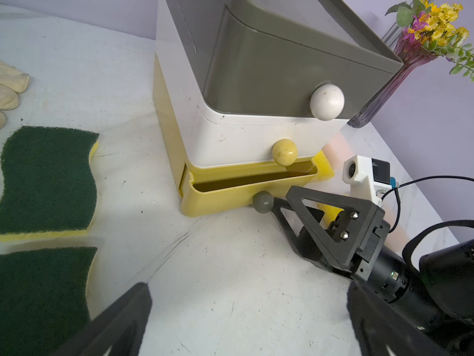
**Which way is the yellow drawer at <239, 193> from the gripper, left or right?**
That's left.

**Quick check: fingertips to the yellow drawer at <239, 193>, along the approach axis, how far?**
0.158 metres from the fingertips.

